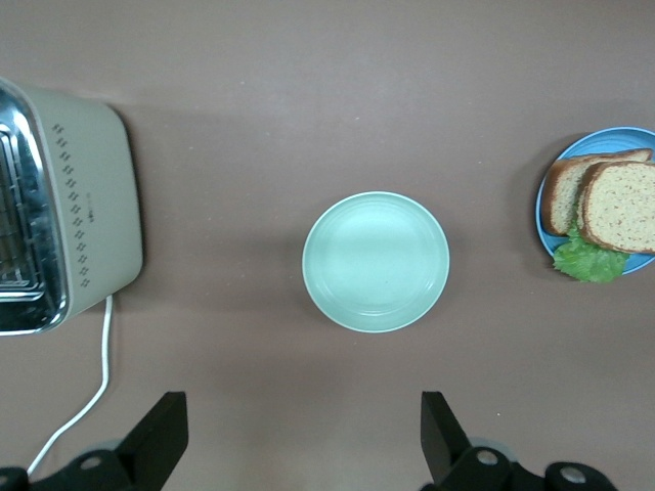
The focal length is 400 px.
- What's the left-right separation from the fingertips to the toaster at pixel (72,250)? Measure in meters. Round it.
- Left: 0.25 meters.
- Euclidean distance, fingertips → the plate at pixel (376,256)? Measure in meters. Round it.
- 0.40 meters.
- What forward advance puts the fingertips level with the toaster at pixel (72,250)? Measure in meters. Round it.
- 0.24 meters.
